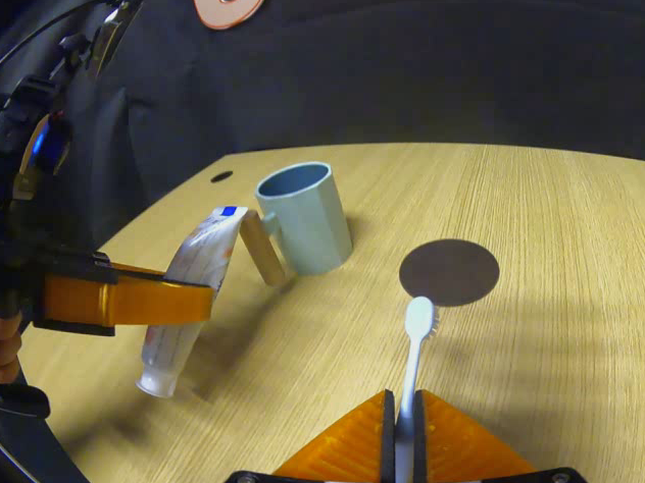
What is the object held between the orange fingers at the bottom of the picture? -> It is a white toothbrush.
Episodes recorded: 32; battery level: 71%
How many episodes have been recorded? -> 32 episodes
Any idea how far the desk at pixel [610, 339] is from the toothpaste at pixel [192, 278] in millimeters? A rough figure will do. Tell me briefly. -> About 320mm, straight-line.
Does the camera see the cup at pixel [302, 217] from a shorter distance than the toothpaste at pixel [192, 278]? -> No.
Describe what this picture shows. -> Two grippers with orange fingers work over a wooden table, one holding a brush and the other a tube, with a pale mug standing nearby against a dark backdrop.
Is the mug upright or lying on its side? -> The mug is standing upright.
